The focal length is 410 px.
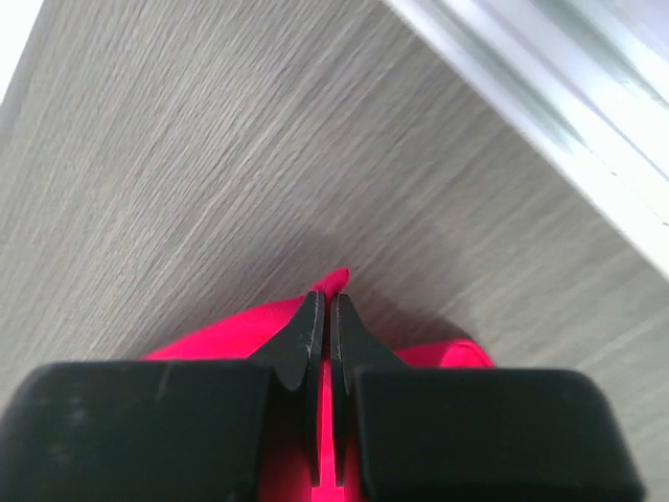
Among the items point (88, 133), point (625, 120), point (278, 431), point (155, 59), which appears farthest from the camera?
point (88, 133)

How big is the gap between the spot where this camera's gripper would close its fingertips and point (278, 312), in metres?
0.070

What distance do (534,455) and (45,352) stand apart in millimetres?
345

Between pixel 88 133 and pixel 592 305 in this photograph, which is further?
pixel 88 133

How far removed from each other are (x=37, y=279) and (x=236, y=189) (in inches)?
6.76

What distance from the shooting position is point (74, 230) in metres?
0.252

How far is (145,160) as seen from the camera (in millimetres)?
223

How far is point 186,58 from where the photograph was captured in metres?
0.202

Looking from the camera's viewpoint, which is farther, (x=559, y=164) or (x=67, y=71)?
(x=67, y=71)

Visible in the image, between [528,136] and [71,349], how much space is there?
30.6cm

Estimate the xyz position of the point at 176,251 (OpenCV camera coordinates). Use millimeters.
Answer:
(-90, 1, 231)

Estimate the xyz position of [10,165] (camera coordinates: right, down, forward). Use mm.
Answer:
(-206, -54, 257)

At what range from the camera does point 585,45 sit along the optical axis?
154 millimetres

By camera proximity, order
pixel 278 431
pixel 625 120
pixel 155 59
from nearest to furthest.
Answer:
pixel 278 431 → pixel 625 120 → pixel 155 59

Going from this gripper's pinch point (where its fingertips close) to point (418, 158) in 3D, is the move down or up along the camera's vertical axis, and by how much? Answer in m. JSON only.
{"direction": "up", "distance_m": 0.058}

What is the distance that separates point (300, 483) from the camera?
0.074 meters

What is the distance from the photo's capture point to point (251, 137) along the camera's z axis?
0.658 ft

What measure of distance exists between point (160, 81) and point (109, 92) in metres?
0.035

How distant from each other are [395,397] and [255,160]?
18.4 centimetres

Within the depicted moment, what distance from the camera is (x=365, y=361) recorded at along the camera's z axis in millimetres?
83

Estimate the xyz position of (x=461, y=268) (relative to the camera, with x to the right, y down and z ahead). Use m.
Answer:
(0.056, 0.008, 0.183)

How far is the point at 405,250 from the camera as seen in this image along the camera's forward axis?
19.0cm

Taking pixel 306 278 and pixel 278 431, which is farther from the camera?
pixel 306 278

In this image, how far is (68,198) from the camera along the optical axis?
0.813 feet

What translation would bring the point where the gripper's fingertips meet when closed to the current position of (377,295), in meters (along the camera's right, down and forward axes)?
(0.023, 0.004, 0.049)

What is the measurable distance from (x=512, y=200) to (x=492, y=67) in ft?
0.177

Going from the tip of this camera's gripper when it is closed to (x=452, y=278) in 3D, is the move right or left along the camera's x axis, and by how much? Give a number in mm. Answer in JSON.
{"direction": "right", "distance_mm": 55}
